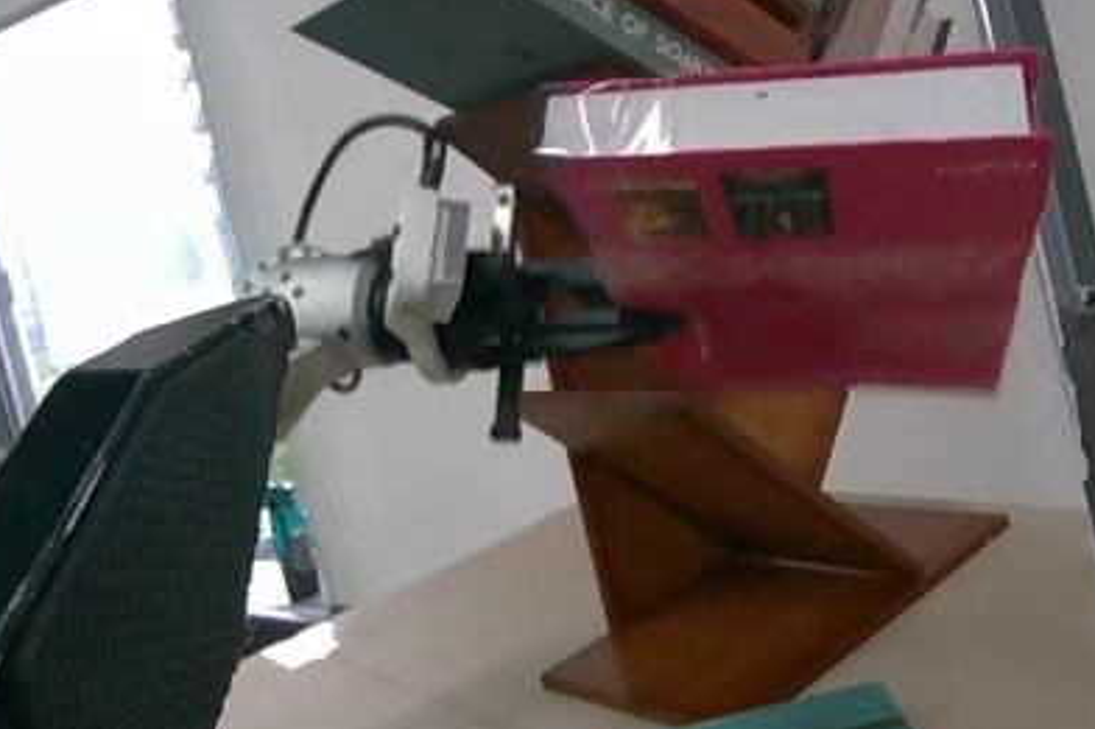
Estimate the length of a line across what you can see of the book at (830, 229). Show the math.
True size ≈ 16.1 cm
Edge pixels: (590, 245), (1037, 217)
Apparent size = sqrt((1037 - 590)^2 + (245 - 217)^2) = 448 px
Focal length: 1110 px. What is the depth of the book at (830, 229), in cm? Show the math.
Distance = focal length * true size / apparent size = 1110 * 16.1 / 448 = 39.9 cm
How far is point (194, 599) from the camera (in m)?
0.078
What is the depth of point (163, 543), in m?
0.073
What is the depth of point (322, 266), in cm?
51.8
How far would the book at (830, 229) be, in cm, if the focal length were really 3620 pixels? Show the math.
Distance = focal length * true size / apparent size = 3620 * 16.1 / 448 = 130.1 cm
